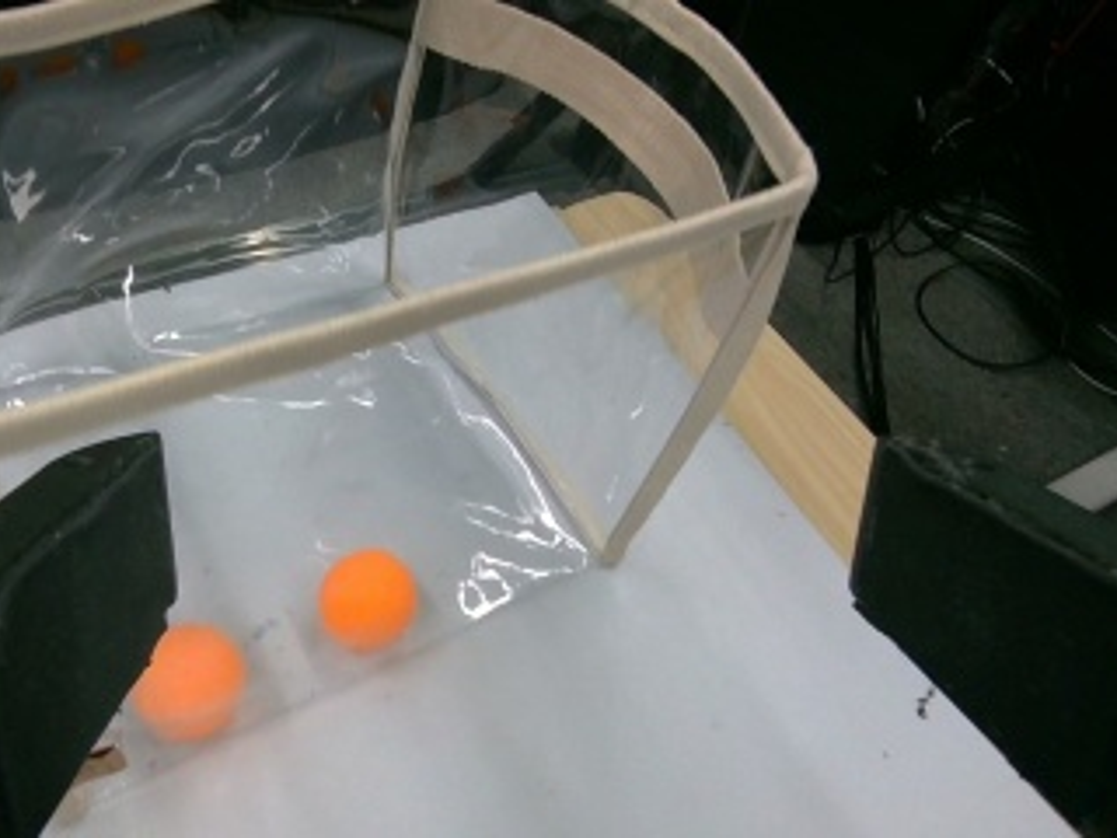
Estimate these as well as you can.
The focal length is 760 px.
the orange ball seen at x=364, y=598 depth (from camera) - 30.2 cm
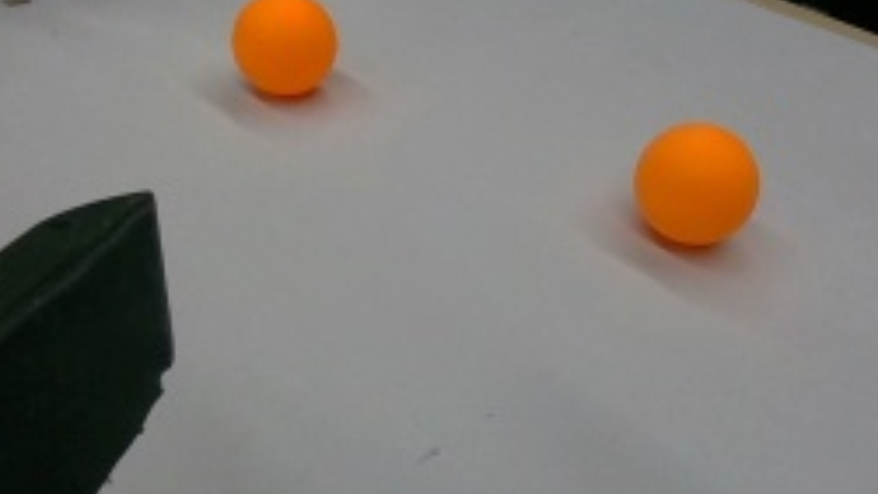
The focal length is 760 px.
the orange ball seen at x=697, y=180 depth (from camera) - 23.6 cm
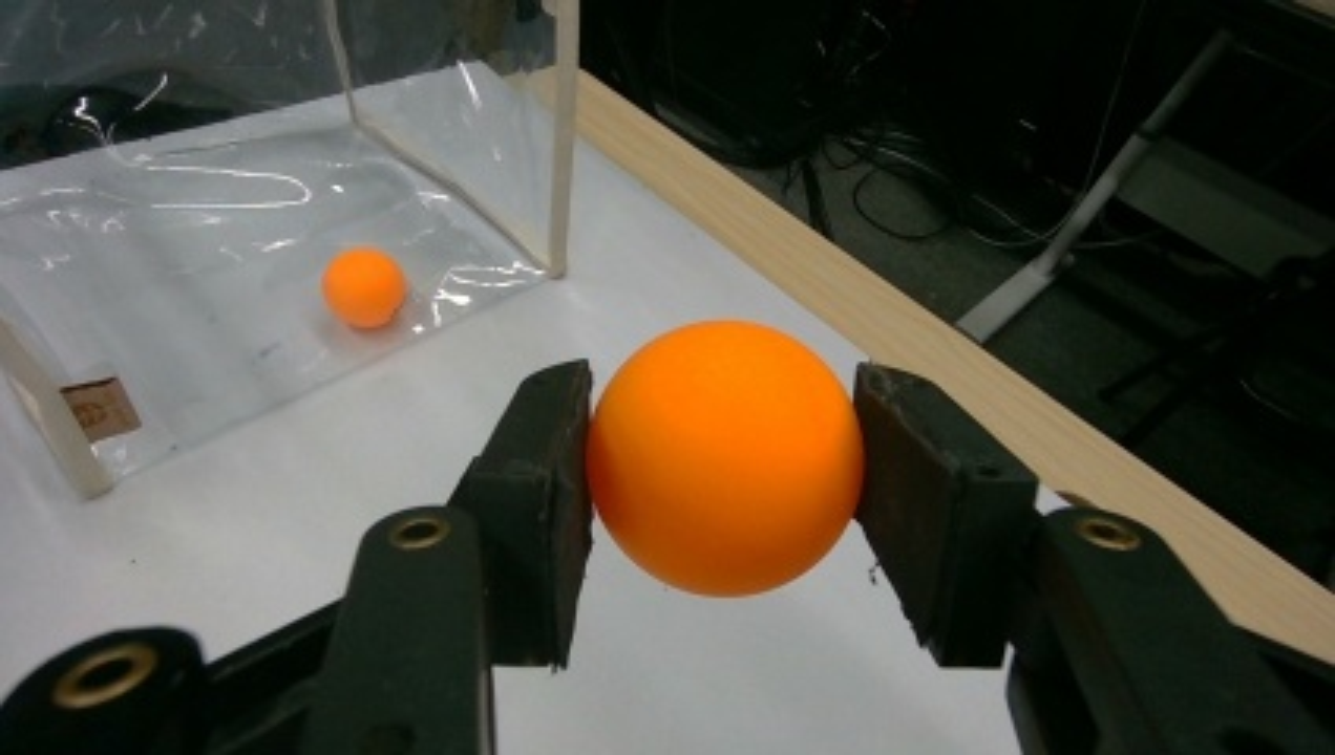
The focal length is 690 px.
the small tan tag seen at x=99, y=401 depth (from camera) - 25.7 cm
